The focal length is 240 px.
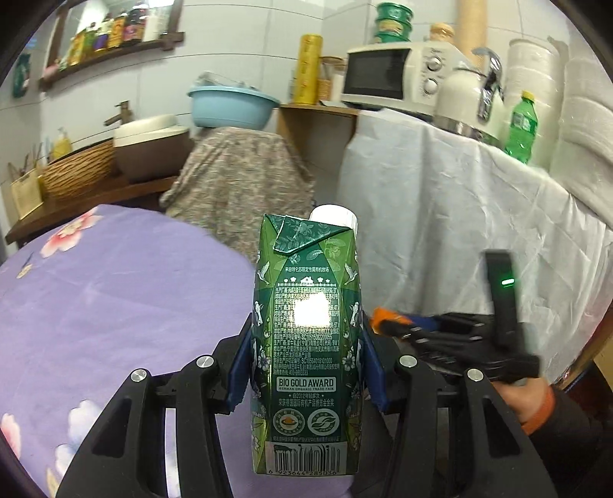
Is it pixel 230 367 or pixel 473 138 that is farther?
pixel 473 138

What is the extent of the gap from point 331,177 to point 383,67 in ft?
1.97

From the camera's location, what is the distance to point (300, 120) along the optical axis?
1081 mm

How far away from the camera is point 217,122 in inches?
25.02

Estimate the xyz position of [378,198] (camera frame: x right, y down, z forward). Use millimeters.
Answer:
(174, -144, 546)

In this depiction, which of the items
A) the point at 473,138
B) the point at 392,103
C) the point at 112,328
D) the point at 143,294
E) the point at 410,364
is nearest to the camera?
the point at 410,364

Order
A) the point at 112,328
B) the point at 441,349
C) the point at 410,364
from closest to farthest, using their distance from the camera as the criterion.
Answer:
the point at 410,364 < the point at 441,349 < the point at 112,328

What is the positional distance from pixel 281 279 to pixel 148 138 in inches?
24.89

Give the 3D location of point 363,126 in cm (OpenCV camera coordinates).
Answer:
(15.4, -35.7, 56.2)

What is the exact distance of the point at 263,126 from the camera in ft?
2.46

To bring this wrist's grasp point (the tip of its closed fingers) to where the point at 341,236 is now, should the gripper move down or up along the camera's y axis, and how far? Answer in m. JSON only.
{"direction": "up", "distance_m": 0.045}

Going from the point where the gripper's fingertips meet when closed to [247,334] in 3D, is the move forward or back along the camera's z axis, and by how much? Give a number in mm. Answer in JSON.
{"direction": "back", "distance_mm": 30}

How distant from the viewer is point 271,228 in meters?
0.11

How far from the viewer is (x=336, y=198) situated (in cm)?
70.3

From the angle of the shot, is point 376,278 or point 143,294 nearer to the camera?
point 143,294

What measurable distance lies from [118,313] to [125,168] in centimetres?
53.6

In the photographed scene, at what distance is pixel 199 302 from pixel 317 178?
3.532ft

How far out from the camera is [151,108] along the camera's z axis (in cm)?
70.9

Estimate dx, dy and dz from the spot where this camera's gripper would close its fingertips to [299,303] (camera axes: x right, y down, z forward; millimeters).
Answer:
(-3, -15, -33)

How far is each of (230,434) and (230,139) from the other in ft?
2.29

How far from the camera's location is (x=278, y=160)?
2.382 ft

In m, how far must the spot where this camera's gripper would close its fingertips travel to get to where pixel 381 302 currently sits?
0.53

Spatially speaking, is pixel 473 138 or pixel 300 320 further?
pixel 473 138

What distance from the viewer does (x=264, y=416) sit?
3.13 inches

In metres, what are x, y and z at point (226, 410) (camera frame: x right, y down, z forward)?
(-0.028, 0.054, 0.066)

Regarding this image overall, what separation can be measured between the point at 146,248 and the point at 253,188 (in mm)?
488

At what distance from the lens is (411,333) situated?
0.19 metres
